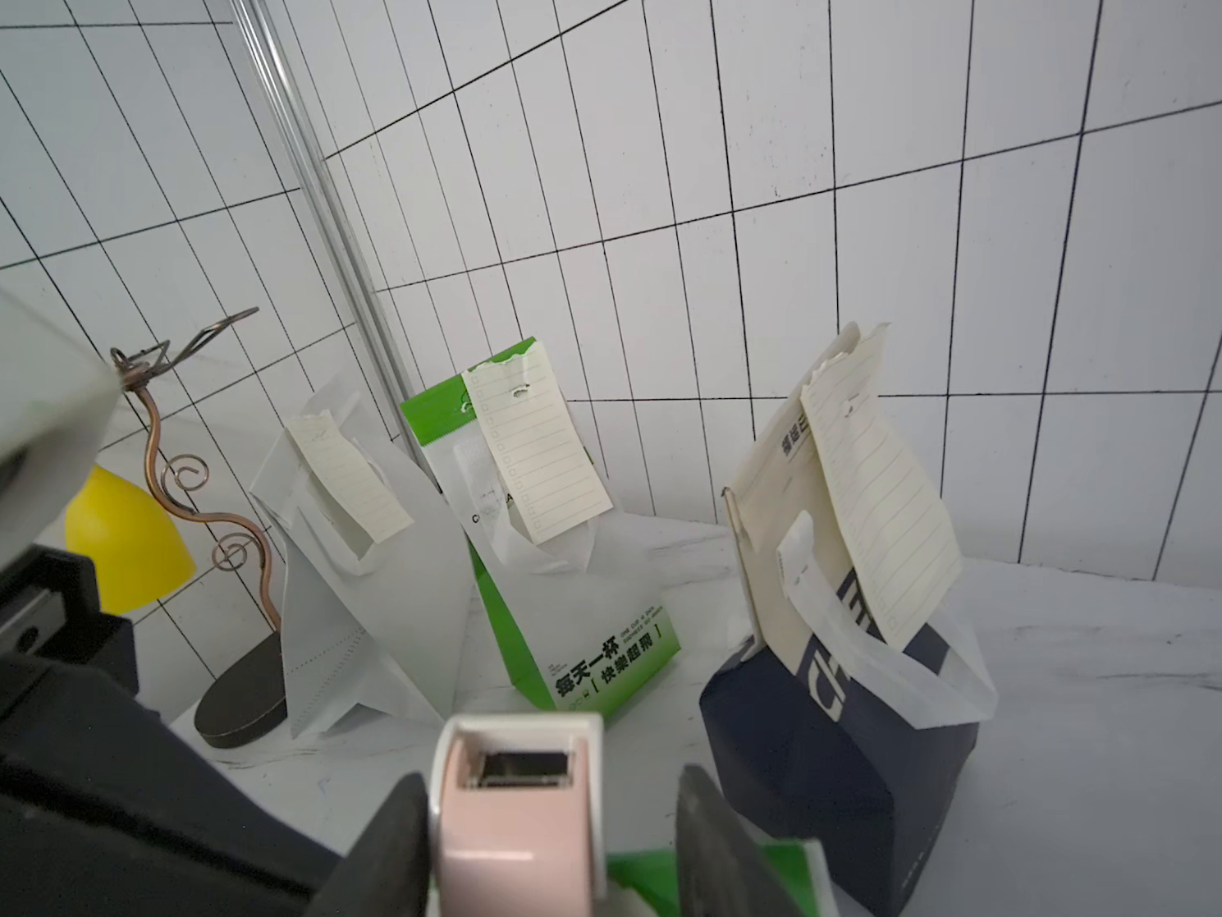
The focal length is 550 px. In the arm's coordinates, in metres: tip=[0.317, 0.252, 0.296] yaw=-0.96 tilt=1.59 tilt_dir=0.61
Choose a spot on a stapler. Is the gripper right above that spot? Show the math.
Stapler: pixel (514, 845)
Spot straight below the gripper: (551, 800)
Error right in the image ≈ -0.004 m
Error up in the image ≈ -0.009 m
Image right, in the arm's axes = (cos(yaw), sin(yaw)) = (cos(-0.96), sin(-0.96)) = (0.574, -0.819)
Image up, in the arm's axes = (-sin(yaw), cos(yaw)) = (0.819, 0.574)
Move = error right × image right + error up × image up = -0.004 × (0.574, -0.819) + (-0.009) × (0.819, 0.574) = (-0.010, -0.002) m
New position = tip + move = (0.317, 0.252) + (-0.010, -0.002) = (0.307, 0.250) m
Distance to move = √((-0.010)² + (-0.002)²) = 0.010 m
Lined up (within 0.02 m)? 0.010 < 0.02, so yes
